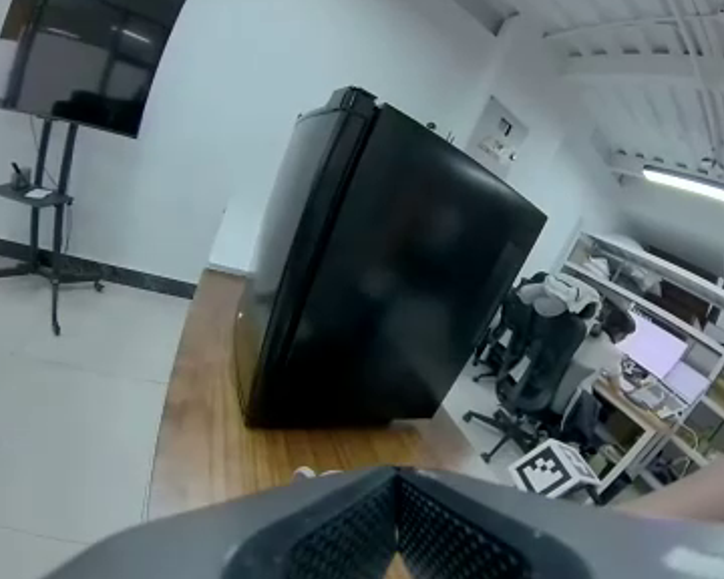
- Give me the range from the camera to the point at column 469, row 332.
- Depth: 51 centimetres.
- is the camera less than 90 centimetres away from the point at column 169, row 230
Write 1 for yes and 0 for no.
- 0
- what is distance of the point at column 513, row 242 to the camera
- Around 46 centimetres.
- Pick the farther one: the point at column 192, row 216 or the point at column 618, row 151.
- The point at column 618, row 151, it's more distant.
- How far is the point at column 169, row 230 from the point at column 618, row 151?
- Looks like 442 centimetres.
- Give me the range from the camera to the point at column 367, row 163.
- Close to 33 centimetres.
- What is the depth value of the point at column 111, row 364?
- 125 centimetres, roughly.
